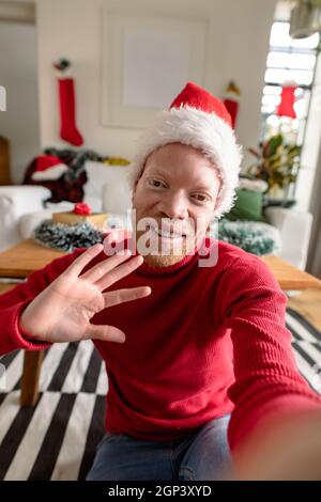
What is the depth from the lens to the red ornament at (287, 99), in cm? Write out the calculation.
Edges: (287, 84), (286, 117)
Real size across the line of sight ≈ 24.7 cm
Size in the image = √((287 − 286)² + (117 − 84)²) = 33 px
Focal length ≈ 310 px
Depth = focal length × real size ÷ size in the image = 310 × 24.7 ÷ 33 = 232.0 cm
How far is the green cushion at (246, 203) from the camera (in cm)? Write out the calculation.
Edges: (225, 215), (262, 215)
Real size across the line of sight ≈ 26.4 cm
Size in the image = 262 − 225 = 37 px
Depth = focal length × real size ÷ size in the image = 310 × 26.4 ÷ 37 = 221.2 cm
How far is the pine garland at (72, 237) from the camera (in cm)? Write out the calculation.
Edges: (33, 234), (104, 238)
Real size across the line of sight ≈ 28.6 cm
Size in the image = √((104 − 33)² + (238 − 234)²) = 71 px
Depth = focal length × real size ÷ size in the image = 310 × 28.6 ÷ 71 = 124.9 cm
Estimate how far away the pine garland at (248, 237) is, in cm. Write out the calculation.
Edges: (218, 227), (277, 245)
Real size across the line of sight ≈ 30.2 cm
Size in the image = √((277 − 218)² + (245 − 227)²) = 62 px
Depth = focal length × real size ÷ size in the image = 310 × 30.2 ÷ 62 = 151.0 cm
